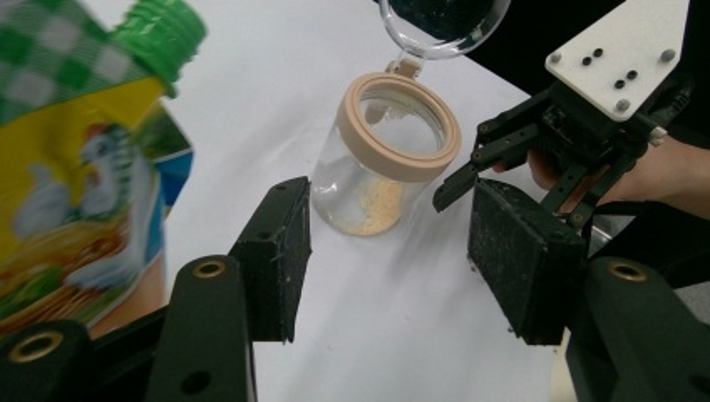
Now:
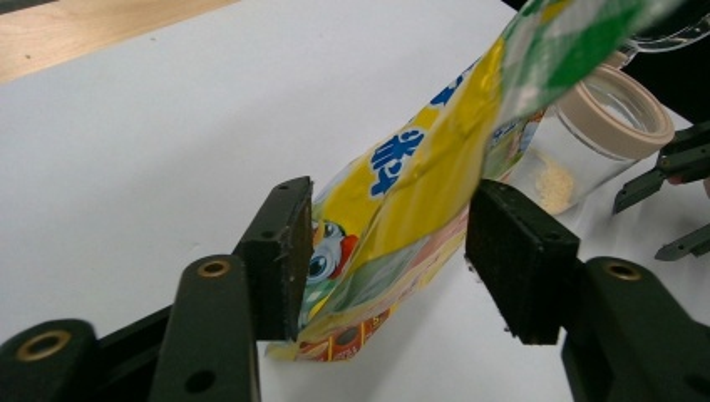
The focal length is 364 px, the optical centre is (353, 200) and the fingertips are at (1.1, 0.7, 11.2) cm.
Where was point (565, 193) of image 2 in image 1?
[392, 204]
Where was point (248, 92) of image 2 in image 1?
out of view
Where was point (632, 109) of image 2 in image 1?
[432, 121]
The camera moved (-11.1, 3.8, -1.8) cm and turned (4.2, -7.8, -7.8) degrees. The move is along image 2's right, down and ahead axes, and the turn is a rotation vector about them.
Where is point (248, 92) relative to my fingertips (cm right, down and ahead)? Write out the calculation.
Same point in image 1: out of view, so can't triangulate
Estimated depth ≈ 27.7 cm
Right of the camera = (x - centre x) × depth / focal length = (248 - 353) × 27.7 / 364 = -8.0 cm
Down from the camera = (y - centre y) × depth / focal length = (92 - 200) × 27.7 / 364 = -8.2 cm
Offset = (right, down, depth) - fingertips = (-8.0, -8.2, 27.7) - (1.1, 0.7, 11.2) = (-9.1, -8.9, 16.5) cm
Between the fingers? no
